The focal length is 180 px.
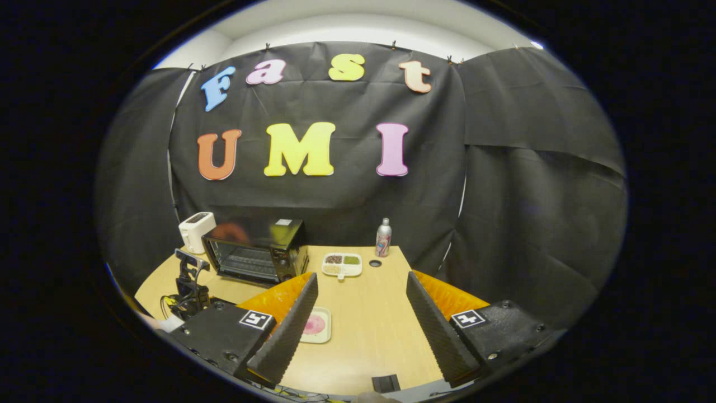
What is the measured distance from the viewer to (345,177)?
85.3 cm

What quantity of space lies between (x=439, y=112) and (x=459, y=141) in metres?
0.213

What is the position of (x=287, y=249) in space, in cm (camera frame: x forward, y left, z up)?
(46.1, 20.3, -13.9)

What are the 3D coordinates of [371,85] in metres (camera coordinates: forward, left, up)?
(0.721, -0.065, 0.704)

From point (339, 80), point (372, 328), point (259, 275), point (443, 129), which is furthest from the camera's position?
point (443, 129)

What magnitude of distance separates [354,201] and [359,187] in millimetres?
82

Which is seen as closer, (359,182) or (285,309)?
(285,309)

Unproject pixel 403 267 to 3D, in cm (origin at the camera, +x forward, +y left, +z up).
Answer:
(66.8, -17.8, -28.5)

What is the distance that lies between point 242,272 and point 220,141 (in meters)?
0.751

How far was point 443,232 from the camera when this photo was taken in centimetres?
99.1

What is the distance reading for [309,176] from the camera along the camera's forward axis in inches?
32.83

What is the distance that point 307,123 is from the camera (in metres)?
0.759

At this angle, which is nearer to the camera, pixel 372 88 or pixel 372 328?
pixel 372 328

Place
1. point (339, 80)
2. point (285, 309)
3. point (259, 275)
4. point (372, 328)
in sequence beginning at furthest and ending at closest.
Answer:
point (339, 80), point (259, 275), point (372, 328), point (285, 309)

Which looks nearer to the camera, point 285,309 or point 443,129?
point 285,309

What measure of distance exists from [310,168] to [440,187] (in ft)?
2.275

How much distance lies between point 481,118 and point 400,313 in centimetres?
105.6

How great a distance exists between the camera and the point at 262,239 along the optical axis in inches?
18.97

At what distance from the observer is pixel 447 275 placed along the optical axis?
38.64 inches

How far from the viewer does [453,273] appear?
930 millimetres

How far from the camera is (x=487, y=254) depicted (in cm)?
68.3

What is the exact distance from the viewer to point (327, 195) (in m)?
0.868

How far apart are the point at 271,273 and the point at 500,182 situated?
3.454 feet
